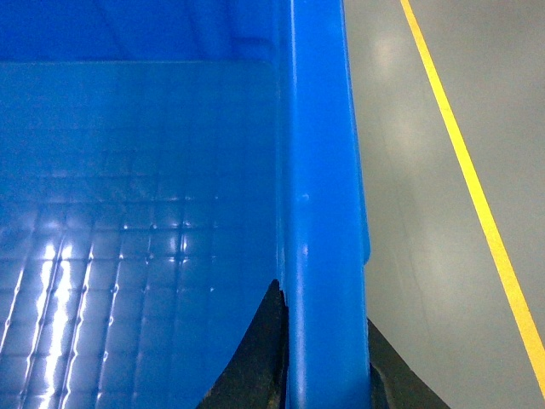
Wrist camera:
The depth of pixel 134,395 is 0.204 m.
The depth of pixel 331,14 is 0.089 m.
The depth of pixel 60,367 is 0.213 m.
